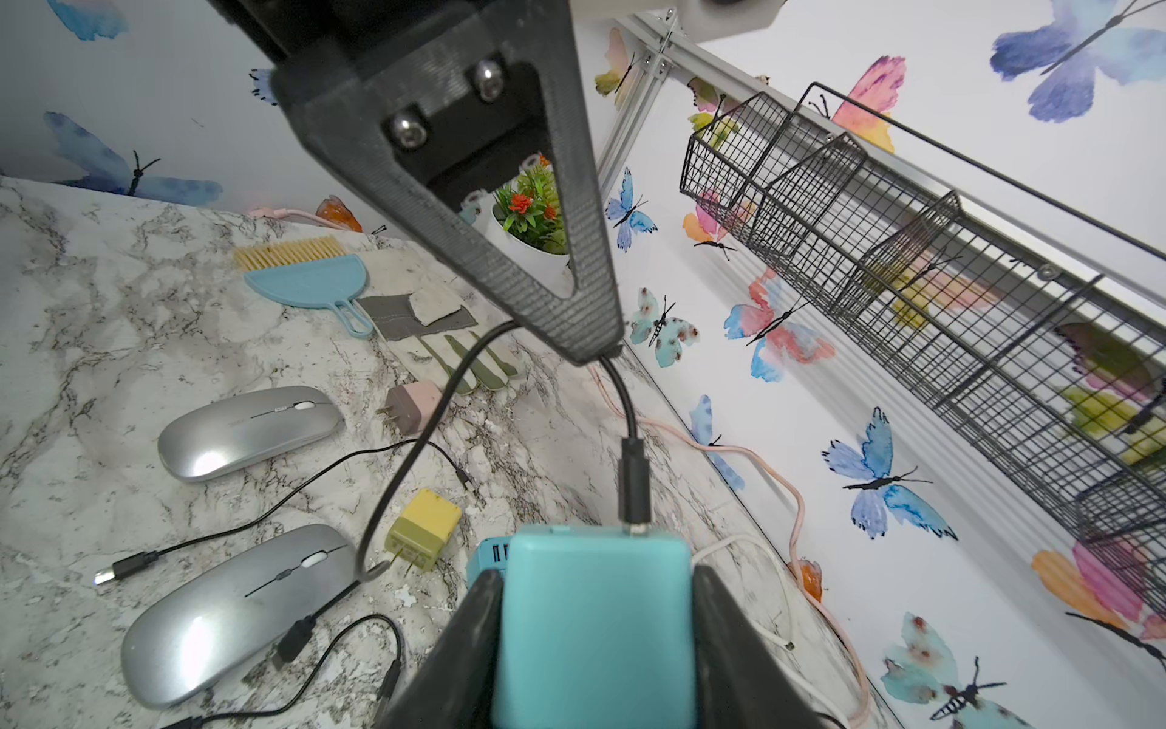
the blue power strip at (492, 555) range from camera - 0.322 meters
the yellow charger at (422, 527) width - 0.041 meters
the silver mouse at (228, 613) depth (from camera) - 0.233 meters
